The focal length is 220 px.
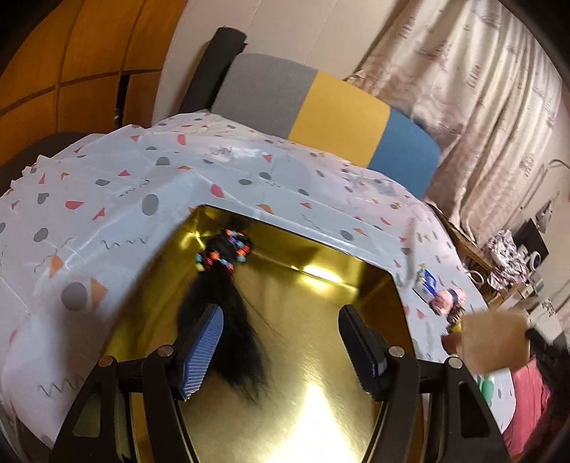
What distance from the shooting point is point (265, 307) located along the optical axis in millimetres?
236

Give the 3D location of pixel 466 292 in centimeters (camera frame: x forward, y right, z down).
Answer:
(48.9, 58.2, 13.8)

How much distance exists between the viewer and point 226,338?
19.3cm

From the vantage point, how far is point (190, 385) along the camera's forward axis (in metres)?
0.06

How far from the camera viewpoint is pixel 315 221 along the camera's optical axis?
41.1cm

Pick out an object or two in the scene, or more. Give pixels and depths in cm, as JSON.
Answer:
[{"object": "gold tray", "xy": [321, 356], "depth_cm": 21.3}, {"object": "black hairpiece", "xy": [228, 296], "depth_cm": 22.7}]

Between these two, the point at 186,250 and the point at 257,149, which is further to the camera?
the point at 257,149

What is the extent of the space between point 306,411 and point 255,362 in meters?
0.07

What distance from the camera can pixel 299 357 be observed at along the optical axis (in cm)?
20.5

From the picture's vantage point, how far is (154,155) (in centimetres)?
37.6

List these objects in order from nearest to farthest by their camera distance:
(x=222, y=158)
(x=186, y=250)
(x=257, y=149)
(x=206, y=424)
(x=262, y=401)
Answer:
(x=206, y=424)
(x=262, y=401)
(x=186, y=250)
(x=222, y=158)
(x=257, y=149)

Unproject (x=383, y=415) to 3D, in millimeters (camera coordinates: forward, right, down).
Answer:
(44, 30, 48)

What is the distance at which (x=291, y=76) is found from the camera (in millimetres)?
733

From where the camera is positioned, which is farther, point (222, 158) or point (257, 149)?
point (257, 149)

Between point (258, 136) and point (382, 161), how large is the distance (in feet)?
1.96

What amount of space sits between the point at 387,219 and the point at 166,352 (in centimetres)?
65.8

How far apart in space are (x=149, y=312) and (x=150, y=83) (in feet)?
4.40

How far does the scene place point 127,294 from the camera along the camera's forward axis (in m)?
0.18
